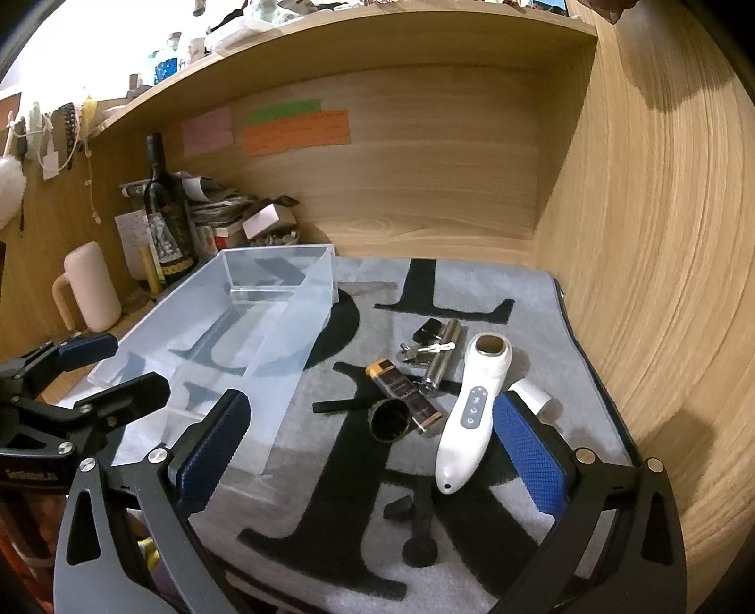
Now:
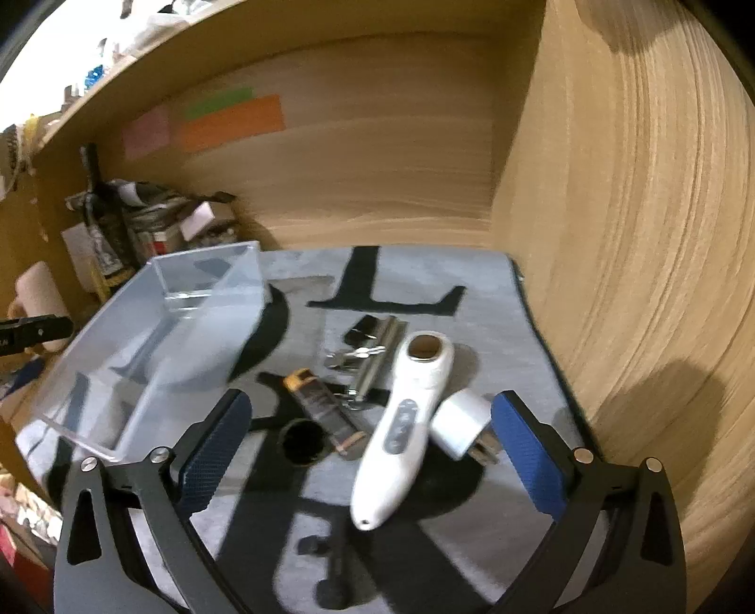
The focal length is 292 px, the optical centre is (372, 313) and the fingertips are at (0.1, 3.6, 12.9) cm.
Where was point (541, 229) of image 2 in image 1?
[582, 251]
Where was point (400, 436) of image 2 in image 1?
[474, 415]
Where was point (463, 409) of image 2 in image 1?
[525, 393]
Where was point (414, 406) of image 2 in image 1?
[483, 391]
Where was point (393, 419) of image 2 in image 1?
[466, 402]
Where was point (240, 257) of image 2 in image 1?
[313, 257]
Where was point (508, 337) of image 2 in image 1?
[551, 343]
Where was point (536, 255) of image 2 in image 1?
[576, 274]
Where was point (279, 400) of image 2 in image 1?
[357, 386]
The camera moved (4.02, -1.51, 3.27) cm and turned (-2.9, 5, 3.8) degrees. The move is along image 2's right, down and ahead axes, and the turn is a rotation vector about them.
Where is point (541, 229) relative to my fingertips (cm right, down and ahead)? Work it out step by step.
In image 1: (582, 251)
Lens distortion: too large to triangulate
Depth by eye ~ 22.1 cm
Right of the camera ~ 15.1 cm
Down from the camera ~ -7.5 cm
From the fingertips = (right, down, depth) - fingertips = (15.1, -7.5, 22.1) - (0.1, 3.6, 12.9) = (15.0, -11.1, 9.2) cm
Between the fingers? no
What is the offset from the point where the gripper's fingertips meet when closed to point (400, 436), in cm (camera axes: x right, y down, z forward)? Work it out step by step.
In image 1: (474, 415)
Lens distortion: too large to triangulate
Depth by eye ~ 15.4 cm
Right of the camera ~ 1.6 cm
Down from the camera ~ 6.9 cm
From the fingertips = (right, down, depth) - fingertips = (1.6, 6.9, 15.4) - (0.1, 3.6, 12.9) = (1.5, 3.3, 2.5) cm
Between the fingers? no
